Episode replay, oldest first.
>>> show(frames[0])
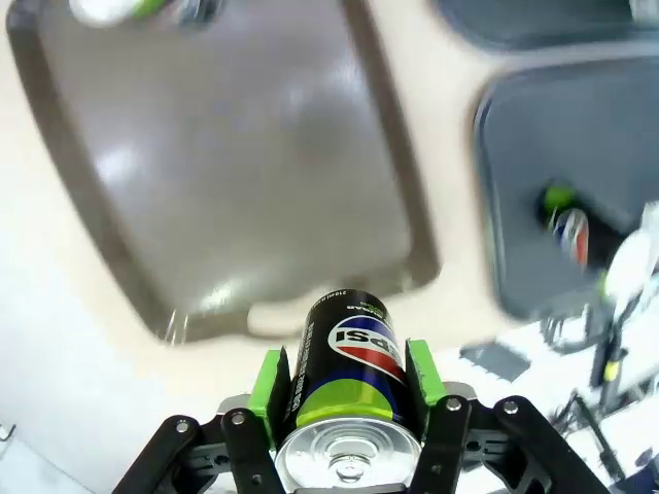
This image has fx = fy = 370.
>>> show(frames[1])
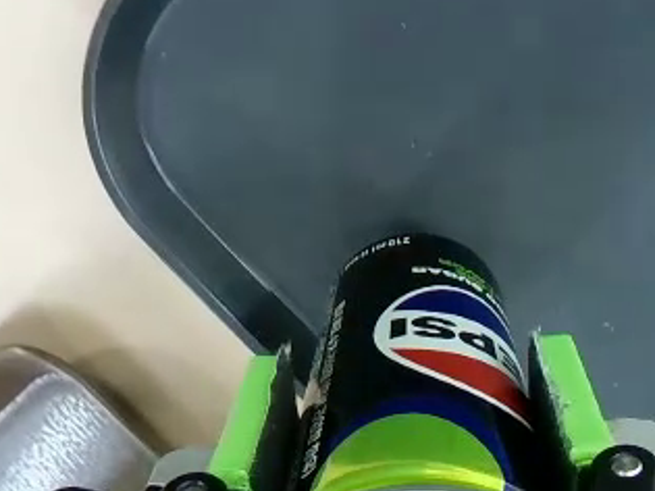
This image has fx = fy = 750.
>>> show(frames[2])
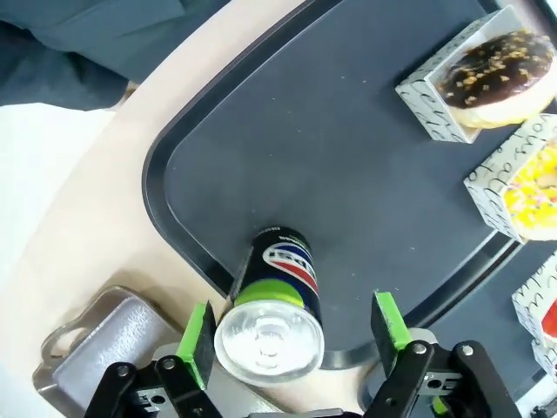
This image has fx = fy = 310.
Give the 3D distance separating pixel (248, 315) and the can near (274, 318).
Approximately 1.1 centimeters
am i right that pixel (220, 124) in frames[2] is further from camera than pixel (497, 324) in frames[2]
No
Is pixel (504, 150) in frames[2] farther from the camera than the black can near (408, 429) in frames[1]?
Yes
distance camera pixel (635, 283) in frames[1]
Approximately 22.9 centimeters
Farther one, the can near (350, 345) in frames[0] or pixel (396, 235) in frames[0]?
Pixel (396, 235) in frames[0]
